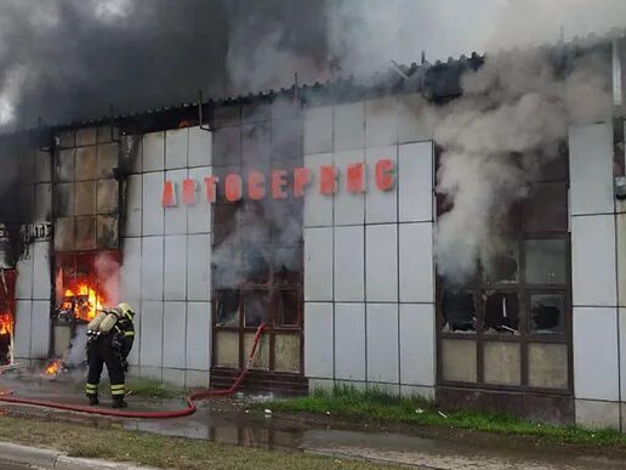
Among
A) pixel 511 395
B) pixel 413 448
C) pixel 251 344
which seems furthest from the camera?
pixel 251 344

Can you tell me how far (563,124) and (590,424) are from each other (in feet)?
10.9

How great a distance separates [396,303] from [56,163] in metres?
6.79

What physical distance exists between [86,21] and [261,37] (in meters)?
3.64

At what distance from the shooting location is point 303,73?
11658 millimetres

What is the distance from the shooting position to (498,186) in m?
9.35

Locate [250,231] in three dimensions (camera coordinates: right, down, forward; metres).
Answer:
(-0.91, -0.05, 11.13)

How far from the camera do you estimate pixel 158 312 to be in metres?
11.8

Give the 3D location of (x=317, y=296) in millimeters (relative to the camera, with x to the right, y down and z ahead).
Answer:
(47, 838, 10507)

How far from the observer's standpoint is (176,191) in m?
11.8

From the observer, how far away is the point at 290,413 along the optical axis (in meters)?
9.76

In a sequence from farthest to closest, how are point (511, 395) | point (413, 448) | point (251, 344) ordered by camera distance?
point (251, 344), point (511, 395), point (413, 448)

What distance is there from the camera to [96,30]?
13.3m

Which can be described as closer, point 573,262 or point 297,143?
point 573,262

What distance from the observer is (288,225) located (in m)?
10.8

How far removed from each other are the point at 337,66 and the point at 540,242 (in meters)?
3.96

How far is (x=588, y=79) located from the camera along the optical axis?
28.9 feet

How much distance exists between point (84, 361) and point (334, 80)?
20.2ft

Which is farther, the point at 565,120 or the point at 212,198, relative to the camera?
the point at 212,198

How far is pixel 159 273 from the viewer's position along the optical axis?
38.9 ft

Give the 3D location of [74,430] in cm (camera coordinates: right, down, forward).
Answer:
(-256, 210, 809)

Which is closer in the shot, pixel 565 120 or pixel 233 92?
pixel 565 120

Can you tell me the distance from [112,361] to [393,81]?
5.11m
